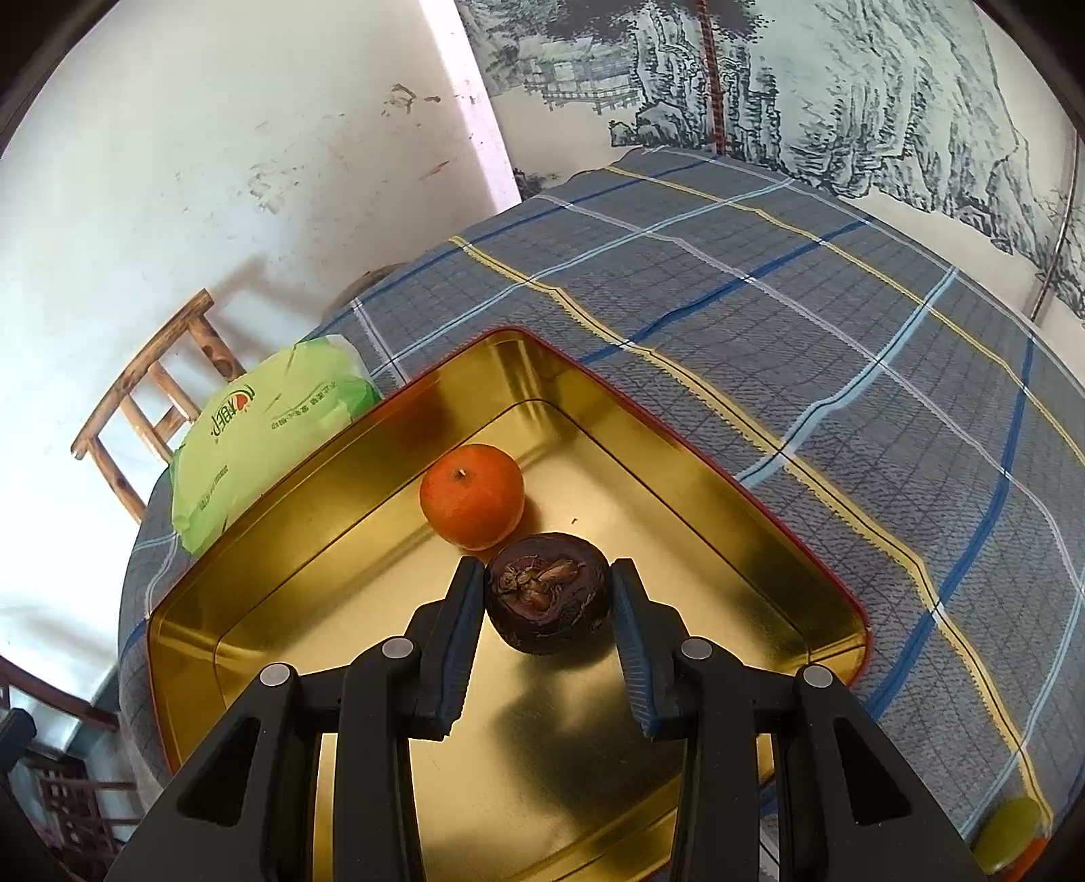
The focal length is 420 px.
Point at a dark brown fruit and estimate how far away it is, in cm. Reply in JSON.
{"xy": [546, 592], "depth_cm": 12.2}
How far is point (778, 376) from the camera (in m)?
0.18
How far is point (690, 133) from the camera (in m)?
0.44
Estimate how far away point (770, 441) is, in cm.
16.3
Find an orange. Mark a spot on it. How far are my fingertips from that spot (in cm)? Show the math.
Where the fingertips would meet: at (547, 573), depth ≈ 12.9 cm
Orange: at (472, 496), depth ≈ 14.3 cm
Forward = object depth − fingertip depth = 14.3 − 12.9 = 1.4 cm
Right of the fingertips ≈ -2.6 cm
Down from the fingertips ≈ -2.3 cm
Total distance = √(forward² + right² + down²) = √(1.4² + (-2.6)² + (-2.3)²) = 3.7 cm
